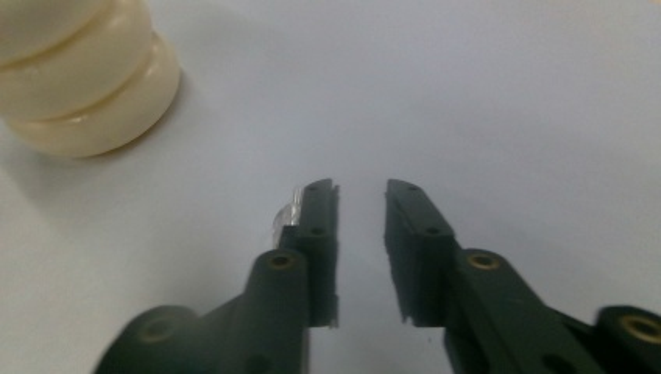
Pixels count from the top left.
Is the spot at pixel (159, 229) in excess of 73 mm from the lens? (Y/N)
Y.

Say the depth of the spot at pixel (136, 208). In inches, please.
About 7.0 in.

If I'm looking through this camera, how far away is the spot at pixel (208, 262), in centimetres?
About 15.7 cm.

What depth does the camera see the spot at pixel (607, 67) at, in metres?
About 0.187 m.

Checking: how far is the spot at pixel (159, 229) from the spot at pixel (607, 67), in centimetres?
About 25.6 cm.

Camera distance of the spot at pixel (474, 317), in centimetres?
About 6.0 cm.

